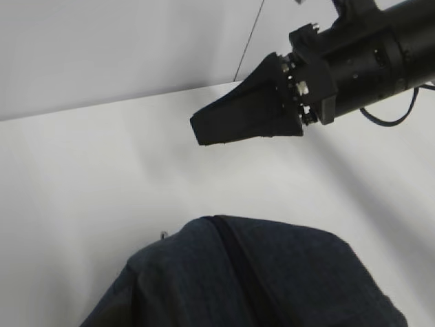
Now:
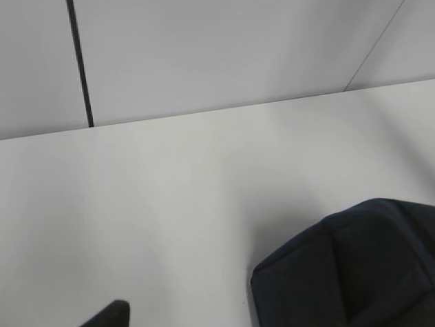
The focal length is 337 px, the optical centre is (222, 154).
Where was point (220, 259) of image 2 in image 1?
out of view
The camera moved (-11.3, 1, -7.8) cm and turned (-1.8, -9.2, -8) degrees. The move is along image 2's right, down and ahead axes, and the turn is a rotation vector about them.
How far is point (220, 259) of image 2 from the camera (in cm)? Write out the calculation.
In image 1: out of view, so can't triangulate
Depth by eye ≈ 41.5 cm
